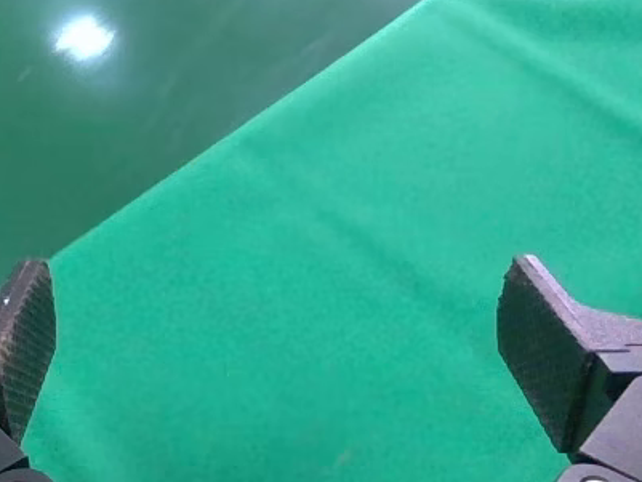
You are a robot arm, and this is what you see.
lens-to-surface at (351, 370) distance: 48.9 centimeters.
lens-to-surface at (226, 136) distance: 57.1 centimeters.
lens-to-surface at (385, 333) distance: 50.6 centimeters.
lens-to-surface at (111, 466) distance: 43.5 centimeters.
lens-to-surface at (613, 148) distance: 61.4 centimeters.
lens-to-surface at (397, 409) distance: 48.1 centimeters.
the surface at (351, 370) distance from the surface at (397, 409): 4.0 centimeters.
